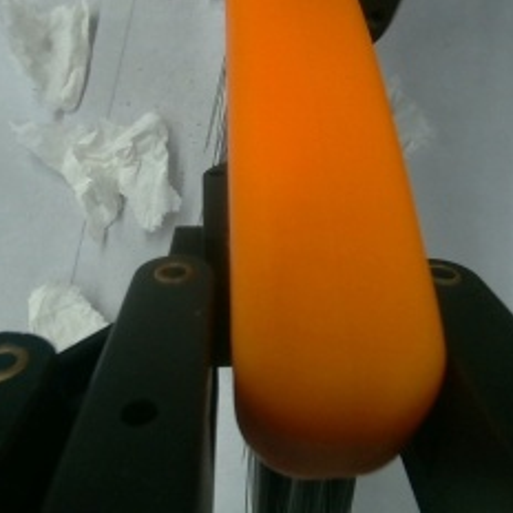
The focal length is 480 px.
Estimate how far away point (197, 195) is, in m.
0.193
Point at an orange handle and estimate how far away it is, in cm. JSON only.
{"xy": [337, 334], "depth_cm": 6.7}
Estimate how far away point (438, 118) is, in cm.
20.1
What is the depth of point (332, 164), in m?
0.077
